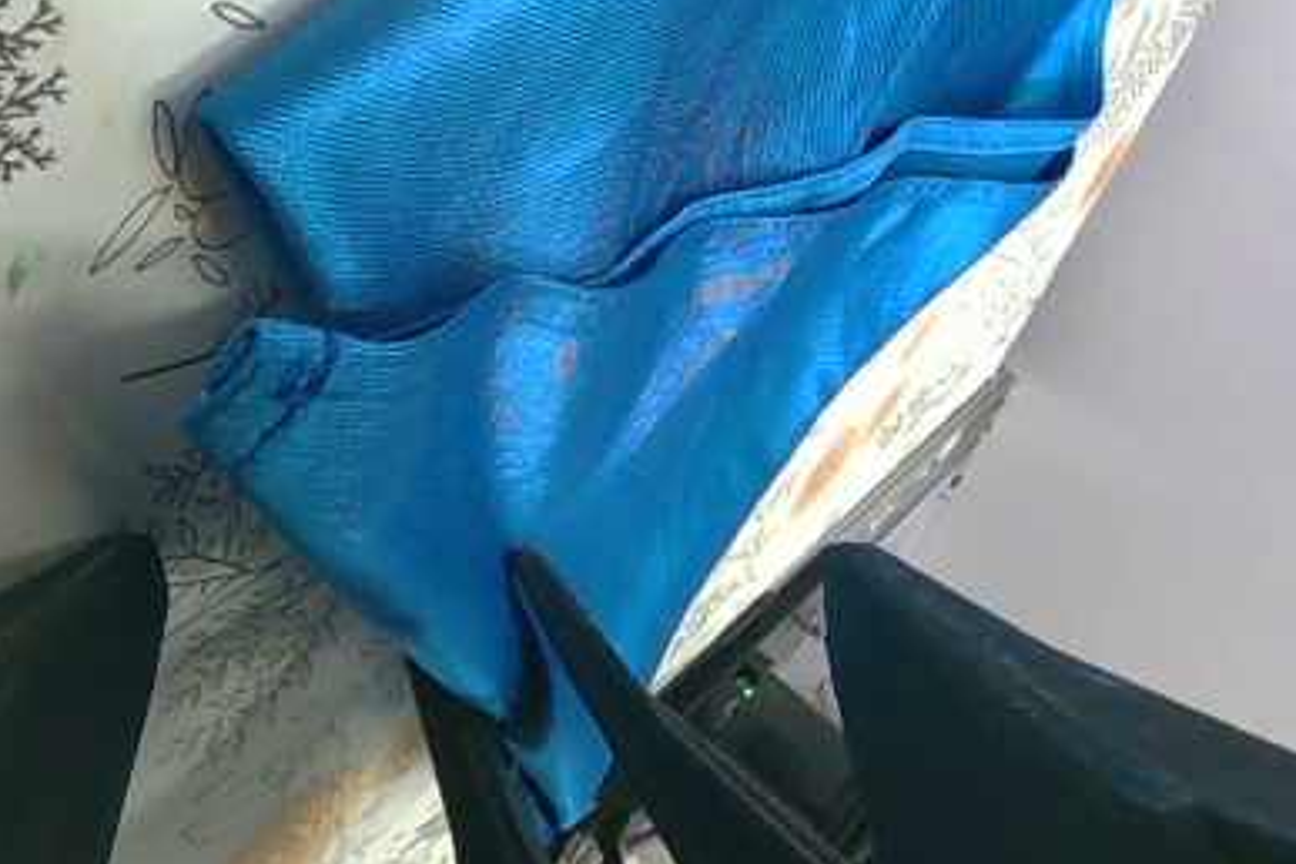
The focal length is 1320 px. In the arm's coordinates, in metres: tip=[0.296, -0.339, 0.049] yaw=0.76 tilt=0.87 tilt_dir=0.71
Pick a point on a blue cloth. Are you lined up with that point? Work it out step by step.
Blue cloth: at (614, 169)
Going straight down, the gripper lands at: (372, 483)
Offset right in the picture ≈ 0.050 m
Offset up in the picture ≈ 0.013 m
Picture right, in the arm's axes = (cos(yaw), sin(yaw)) = (cos(0.76), sin(0.76)) = (0.725, 0.689)
Picture up, in the arm's axes = (-sin(yaw), cos(yaw)) = (-0.689, 0.725)
Move = offset right · picture right + offset up · picture up = 0.050 · (0.725, 0.689) + 0.013 · (-0.689, 0.725) = (0.027, 0.044) m
Target = tip + move = (0.296, -0.339) + (0.027, 0.044) = (0.323, -0.295) m
Distance to move = √(0.027² + 0.044²) = 0.052 m
Lined up (within 0.02 m)? 0.052 ≥ 0.02, so no
